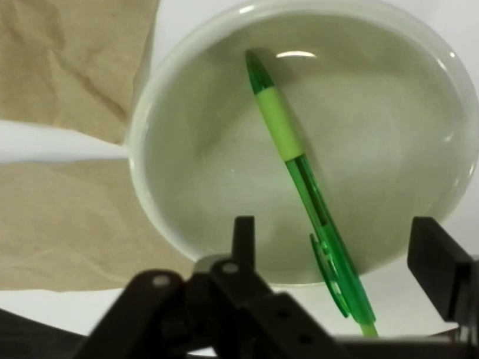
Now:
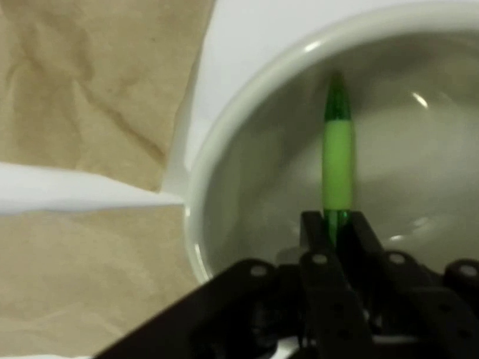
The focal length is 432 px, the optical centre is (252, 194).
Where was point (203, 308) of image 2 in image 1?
on the gripper
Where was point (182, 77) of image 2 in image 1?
[139, 48]
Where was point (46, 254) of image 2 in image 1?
[33, 199]
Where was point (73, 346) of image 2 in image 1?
[60, 282]
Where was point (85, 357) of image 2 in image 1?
[71, 292]
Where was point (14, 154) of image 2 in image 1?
[1, 111]
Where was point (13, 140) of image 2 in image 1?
[0, 99]
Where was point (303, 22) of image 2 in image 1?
[238, 1]
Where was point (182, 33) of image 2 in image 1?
[136, 10]
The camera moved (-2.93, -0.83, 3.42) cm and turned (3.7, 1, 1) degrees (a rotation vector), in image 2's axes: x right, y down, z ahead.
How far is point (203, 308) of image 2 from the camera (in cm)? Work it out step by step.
Same point in image 1: it moves with the camera, so can't triangulate
Estimated depth: about 10.3 cm
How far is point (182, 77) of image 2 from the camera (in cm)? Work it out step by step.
Same point in image 1: (139, 48)
Lens distortion: small
With the camera's turn undone = (139, 48) rotated by (-3.7, -1, -1) degrees = (131, 80)
Disparity in x = 131 - 182 = -51 px
Pixels from centre = 131 - 252 = -121 px
Depth = (focal length * move right - pixels from centre * move ahead) / disparity = (432 * (-2.93) - (-121) * 3.42) / (-51) = (-1265.76 - (-413.82)) / (-51) = -851.94 / (-51) = 16.7 cm
